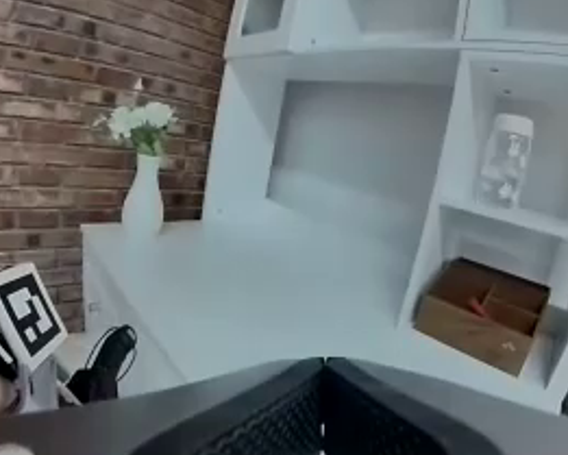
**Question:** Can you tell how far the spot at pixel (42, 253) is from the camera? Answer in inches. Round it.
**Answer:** 33 inches.

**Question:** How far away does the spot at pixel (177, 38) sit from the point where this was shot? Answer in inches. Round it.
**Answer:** 35 inches.

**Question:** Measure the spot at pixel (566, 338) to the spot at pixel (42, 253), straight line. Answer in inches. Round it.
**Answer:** 46 inches.

